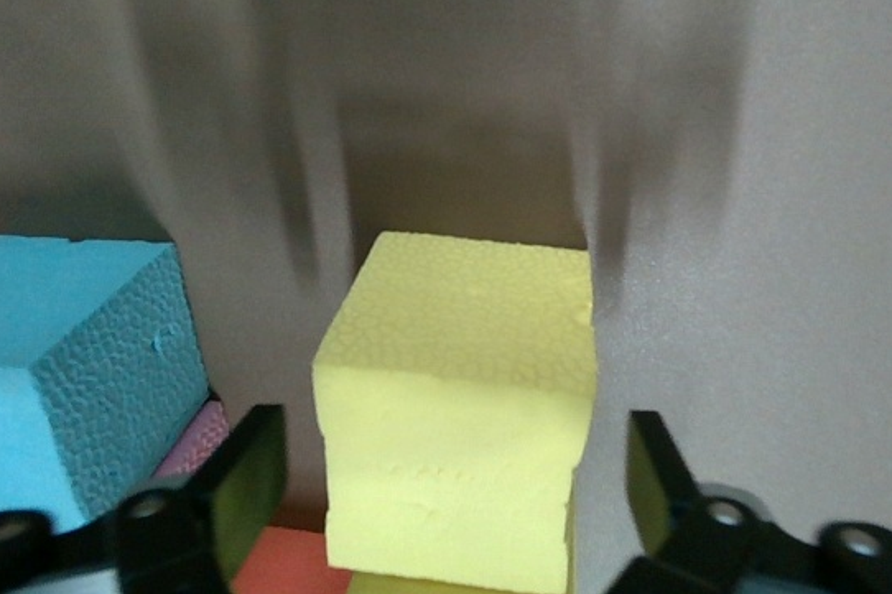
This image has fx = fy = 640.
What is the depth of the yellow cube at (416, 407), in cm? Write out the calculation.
Physical size ≈ 5.6 cm
Opposite edges: (315, 397), (589, 426)
Size in pixels = √((589 − 315)² + (426 − 397)²) = 276 px
Distance from the camera = focal length × physical size / size in pixels = 640 × 5.6 / 276 = 13.0 cm
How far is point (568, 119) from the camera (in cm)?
16.3
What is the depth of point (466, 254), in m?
0.169
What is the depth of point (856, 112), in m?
0.155
